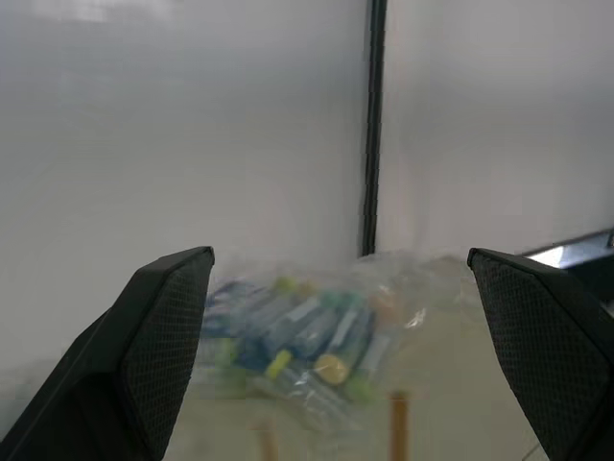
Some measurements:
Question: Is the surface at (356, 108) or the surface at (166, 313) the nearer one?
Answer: surface at (166, 313)

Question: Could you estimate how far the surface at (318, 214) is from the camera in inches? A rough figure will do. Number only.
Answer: 33

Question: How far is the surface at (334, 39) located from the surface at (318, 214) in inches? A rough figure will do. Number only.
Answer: 14

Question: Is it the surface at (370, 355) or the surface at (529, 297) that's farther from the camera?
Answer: surface at (370, 355)

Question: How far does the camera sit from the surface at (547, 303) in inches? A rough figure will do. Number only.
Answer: 3

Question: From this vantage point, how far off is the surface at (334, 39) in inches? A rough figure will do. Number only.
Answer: 30

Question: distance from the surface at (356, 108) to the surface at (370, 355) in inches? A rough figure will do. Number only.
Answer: 22

